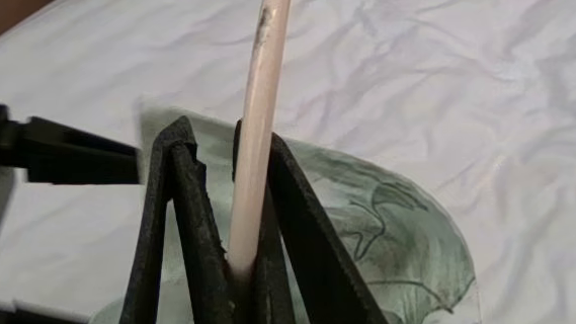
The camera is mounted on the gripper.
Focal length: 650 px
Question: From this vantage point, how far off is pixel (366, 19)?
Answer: 31.3 inches

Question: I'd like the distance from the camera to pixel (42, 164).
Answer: 11.5 inches

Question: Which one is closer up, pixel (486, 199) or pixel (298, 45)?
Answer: pixel (486, 199)

